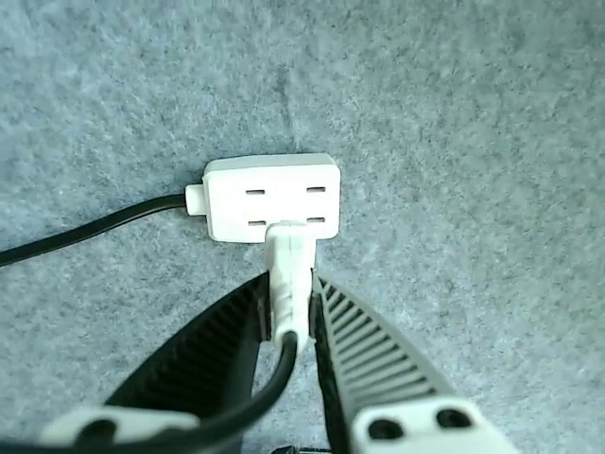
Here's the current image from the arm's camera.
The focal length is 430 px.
**Question:** Depth-wise, which is further back, the white outlet block located at [272, 189] or the white two-prong plug located at [287, 251]?
**Answer:** The white outlet block

**Question:** How do the spot at [438, 109] and the spot at [426, 394] compare, which is closer to the camera?
**Answer:** The spot at [426, 394]

**Question:** What's the depth to the grey carpet located at [454, 113]? Answer in meters.
**Answer:** 0.18 meters

**Question:** How far is the spot at [216, 173] from me, looking through this camera? Answer in meters.
**Answer:** 0.15 meters

**Question:** How far back from the lens is the spot at [550, 321]? Answer in meters.
**Answer:** 0.23 meters

**Question:** Is the spot at [470, 162] in excess of 0.077 meters from the lens? Yes or no?
**Answer:** Yes

**Question:** The spot at [428, 189] — depth? Answer in meters.
**Answer:** 0.19 meters

**Question:** I'd like the distance from the camera to the spot at [163, 337]. Answer in meters.
**Answer:** 0.19 meters

